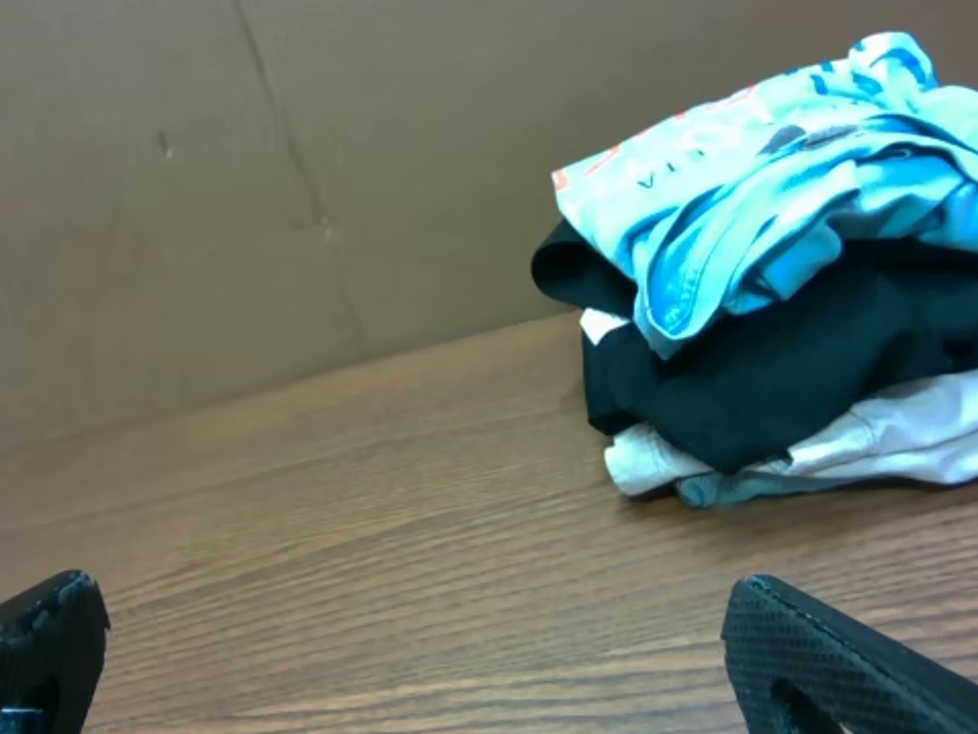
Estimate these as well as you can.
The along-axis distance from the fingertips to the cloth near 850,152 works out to 0.240 metres.
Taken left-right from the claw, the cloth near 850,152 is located 0.196 metres right.
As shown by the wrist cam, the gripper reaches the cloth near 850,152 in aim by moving up.
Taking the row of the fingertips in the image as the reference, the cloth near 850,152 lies above it.
